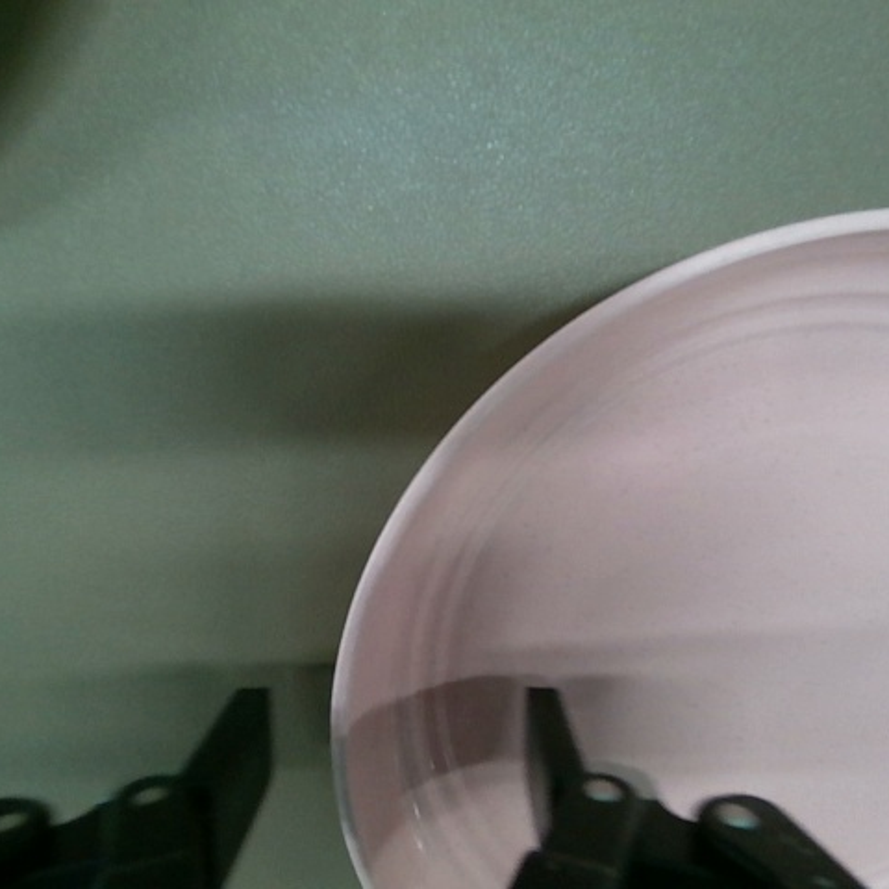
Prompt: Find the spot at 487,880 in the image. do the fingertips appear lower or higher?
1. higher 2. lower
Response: 1. higher

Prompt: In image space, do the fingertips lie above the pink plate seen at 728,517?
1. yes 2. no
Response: 2. no

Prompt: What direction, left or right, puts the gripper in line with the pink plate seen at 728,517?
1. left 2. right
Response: 2. right

